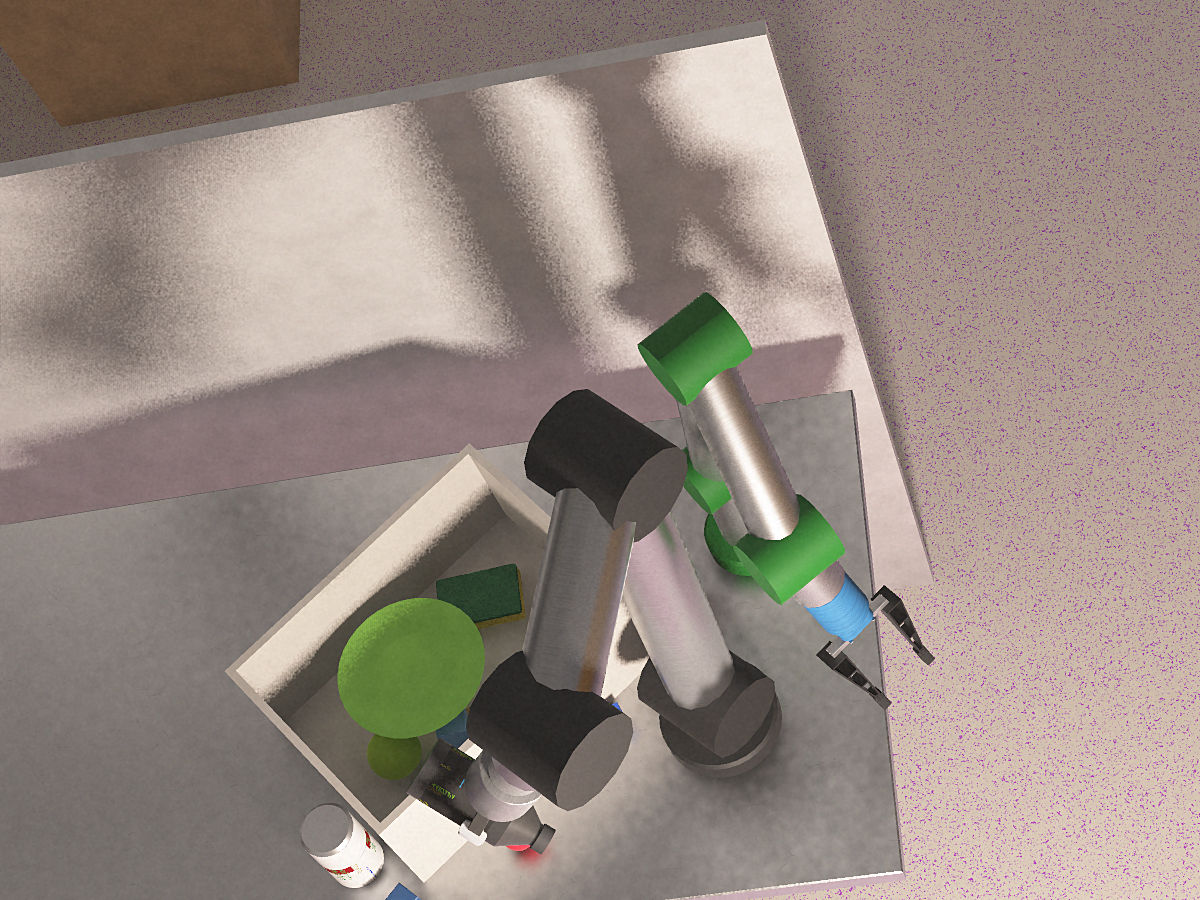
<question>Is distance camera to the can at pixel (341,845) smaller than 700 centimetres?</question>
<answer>Yes.</answer>
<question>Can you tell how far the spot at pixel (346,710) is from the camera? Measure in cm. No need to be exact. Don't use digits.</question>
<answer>Three hundred four centimetres.</answer>
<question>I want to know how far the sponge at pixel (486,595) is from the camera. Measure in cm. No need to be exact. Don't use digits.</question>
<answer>Three hundred fifteen centimetres.</answer>
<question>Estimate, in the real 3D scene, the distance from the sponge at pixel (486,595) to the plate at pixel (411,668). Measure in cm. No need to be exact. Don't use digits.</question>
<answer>Fourteen centimetres.</answer>
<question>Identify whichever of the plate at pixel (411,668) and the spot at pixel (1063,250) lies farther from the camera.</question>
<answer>The spot at pixel (1063,250).</answer>
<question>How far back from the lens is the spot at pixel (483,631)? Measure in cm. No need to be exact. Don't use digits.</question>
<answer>Three hundred fifteen centimetres.</answer>
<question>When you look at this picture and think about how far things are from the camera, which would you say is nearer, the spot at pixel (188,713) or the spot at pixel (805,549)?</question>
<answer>The spot at pixel (805,549).</answer>
